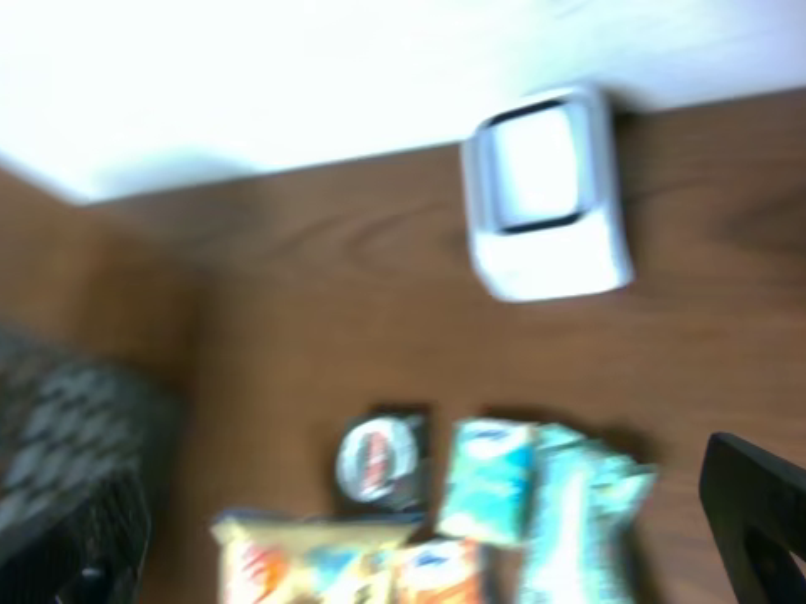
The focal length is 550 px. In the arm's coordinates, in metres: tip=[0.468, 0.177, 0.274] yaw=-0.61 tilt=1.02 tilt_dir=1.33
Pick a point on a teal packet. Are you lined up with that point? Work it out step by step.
Teal packet: at (487, 487)
Where the gripper would land if it went straight down: (657, 563)
Error right in the picture ~ -0.086 m
Error up in the picture ~ 0.044 m
Picture right, in the arm's axes = (cos(yaw), sin(yaw)) = (cos(-0.61), sin(-0.61)) = (0.820, -0.573)
Picture up, in the arm's axes = (-sin(yaw), cos(yaw)) = (0.573, 0.820)
Move = error right * picture right + error up * picture up = -0.086 * (0.820, -0.573) + 0.044 * (0.573, 0.820) = (-0.045, 0.085) m
New position = tip + move = (0.468, 0.177) + (-0.045, 0.085) = (0.423, 0.262) m
Distance to move = sqrt((-0.045)**2 + 0.085**2) = 0.096 m
Lined up (within 0.02 m)? 0.096 >= 0.02, so no
